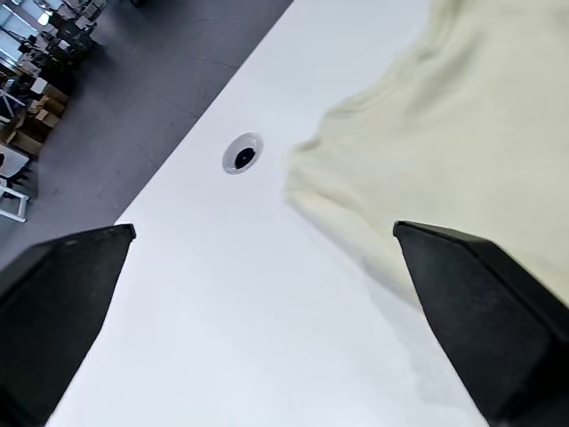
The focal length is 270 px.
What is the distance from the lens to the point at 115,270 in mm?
90

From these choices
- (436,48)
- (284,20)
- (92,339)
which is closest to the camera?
(92,339)

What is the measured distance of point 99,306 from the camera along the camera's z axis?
8.0 centimetres

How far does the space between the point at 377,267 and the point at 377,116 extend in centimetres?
15.3

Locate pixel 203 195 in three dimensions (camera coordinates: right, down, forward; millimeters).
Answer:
(-109, -42, 363)

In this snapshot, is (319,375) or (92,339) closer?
(92,339)

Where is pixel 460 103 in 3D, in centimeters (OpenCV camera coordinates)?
(14.2, -9.9, 21.8)

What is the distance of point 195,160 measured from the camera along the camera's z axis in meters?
0.408

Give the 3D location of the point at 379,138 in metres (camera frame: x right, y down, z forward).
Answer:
(0.087, -0.080, 0.247)

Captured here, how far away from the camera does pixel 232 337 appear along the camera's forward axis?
239mm

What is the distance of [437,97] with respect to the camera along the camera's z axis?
0.761ft

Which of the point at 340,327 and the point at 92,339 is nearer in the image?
the point at 92,339

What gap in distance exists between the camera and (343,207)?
0.768 feet

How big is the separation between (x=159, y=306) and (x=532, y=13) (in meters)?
0.455

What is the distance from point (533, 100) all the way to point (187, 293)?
1.128 ft

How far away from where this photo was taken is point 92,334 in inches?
3.00

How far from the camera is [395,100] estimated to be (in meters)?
0.257

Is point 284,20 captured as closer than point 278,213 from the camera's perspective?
No

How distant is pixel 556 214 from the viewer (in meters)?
0.152

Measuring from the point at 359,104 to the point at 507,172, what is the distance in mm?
155

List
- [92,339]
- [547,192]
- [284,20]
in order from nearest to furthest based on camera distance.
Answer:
1. [92,339]
2. [547,192]
3. [284,20]

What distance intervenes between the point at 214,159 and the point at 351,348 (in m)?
0.305

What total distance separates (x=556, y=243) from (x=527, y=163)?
5.6cm
